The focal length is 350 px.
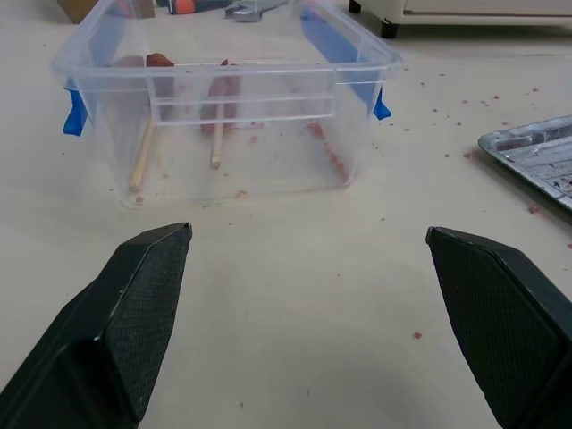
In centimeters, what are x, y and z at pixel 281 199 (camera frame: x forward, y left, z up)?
(18.4, -0.1, 0.8)

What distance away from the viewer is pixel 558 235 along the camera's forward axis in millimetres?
161

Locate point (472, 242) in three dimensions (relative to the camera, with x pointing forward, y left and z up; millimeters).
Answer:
(82, -46, -6)

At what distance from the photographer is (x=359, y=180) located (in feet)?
0.64

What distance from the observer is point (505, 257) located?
72mm

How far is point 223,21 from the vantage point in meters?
0.39

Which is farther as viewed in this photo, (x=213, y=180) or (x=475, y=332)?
(x=213, y=180)

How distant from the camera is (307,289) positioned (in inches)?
5.26

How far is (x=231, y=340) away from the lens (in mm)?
117

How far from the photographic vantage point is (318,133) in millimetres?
186

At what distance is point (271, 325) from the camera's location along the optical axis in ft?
0.40

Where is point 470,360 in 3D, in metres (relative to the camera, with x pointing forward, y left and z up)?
(0.078, -0.043, -0.033)

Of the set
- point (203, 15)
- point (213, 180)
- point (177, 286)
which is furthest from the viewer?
point (203, 15)

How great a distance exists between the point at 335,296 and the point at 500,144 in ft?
0.49

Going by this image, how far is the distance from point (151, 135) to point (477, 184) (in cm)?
17.5

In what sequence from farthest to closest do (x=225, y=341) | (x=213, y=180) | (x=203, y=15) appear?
(x=203, y=15) > (x=213, y=180) > (x=225, y=341)

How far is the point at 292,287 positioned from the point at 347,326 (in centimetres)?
2.5

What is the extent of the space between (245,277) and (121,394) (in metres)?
0.08

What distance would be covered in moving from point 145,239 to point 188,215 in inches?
3.73

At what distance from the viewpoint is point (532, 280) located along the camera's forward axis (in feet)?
0.21

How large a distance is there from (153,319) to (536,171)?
0.22 metres

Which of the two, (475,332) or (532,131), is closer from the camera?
(475,332)

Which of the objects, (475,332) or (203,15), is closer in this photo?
(475,332)
